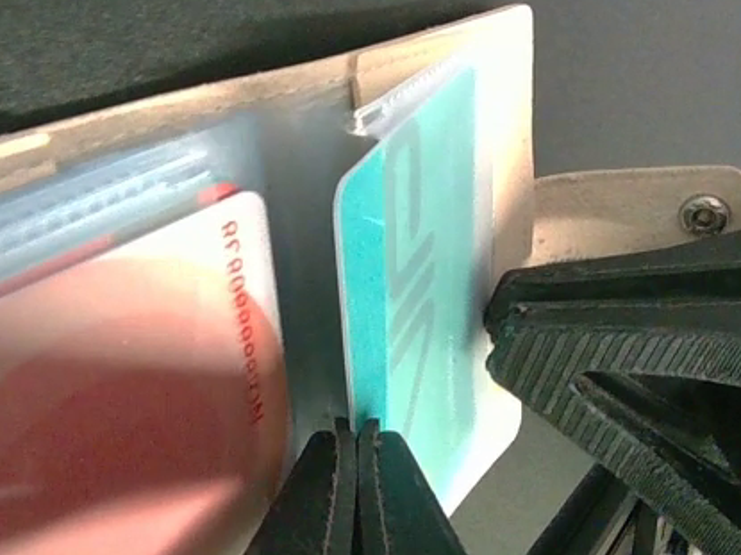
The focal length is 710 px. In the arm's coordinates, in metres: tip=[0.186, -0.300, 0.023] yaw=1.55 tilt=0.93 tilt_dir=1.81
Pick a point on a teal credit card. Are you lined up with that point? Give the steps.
Teal credit card: pixel (407, 200)
Where the gripper would land if lowered straight down: (270, 429)
Offset right in the picture ~ 0.019 m
Offset up in the picture ~ 0.033 m
Picture right, in the arm's axes = (cos(yaw), sin(yaw)) = (cos(1.55), sin(1.55)) = (0.021, 1.000)
Picture up, in the arm's axes = (-sin(yaw), cos(yaw)) = (-1.000, 0.021)
Move = offset right * picture right + offset up * picture up = 0.019 * (0.021, 1.000) + 0.033 * (-1.000, 0.021) = (-0.033, 0.020) m
Goal = tip + move = (0.186, -0.300) + (-0.033, 0.020) = (0.153, -0.280) m
Length of the move = sqrt((-0.033)**2 + 0.020**2) = 0.039 m
Lined up (within 0.02 m)? 0.039 >= 0.02, so no
